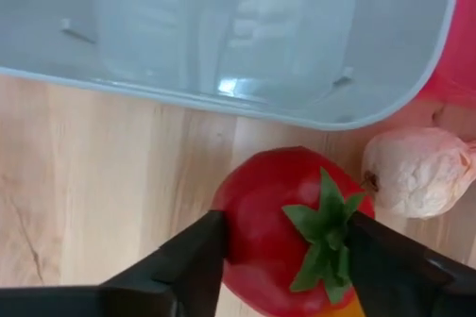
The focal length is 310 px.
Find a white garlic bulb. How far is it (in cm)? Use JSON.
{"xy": [421, 165], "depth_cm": 11.5}
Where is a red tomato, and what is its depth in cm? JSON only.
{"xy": [275, 182], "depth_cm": 9.9}
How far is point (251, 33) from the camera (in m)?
0.14
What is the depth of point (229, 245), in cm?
10.0
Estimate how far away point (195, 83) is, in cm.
14.7
